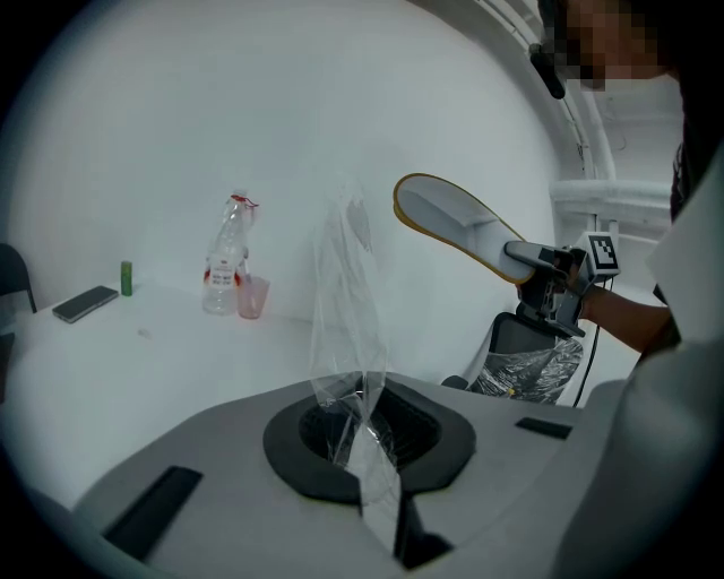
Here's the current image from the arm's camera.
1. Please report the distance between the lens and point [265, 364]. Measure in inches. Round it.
11 in or so.
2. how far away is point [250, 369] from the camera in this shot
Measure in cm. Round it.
25 cm or so.
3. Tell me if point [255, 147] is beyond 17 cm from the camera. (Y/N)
Y
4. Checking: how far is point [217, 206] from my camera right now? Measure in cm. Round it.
34 cm, roughly.
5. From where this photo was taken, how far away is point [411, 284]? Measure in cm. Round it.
About 58 cm from the camera.
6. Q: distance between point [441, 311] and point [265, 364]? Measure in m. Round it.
I'd say 0.63 m.
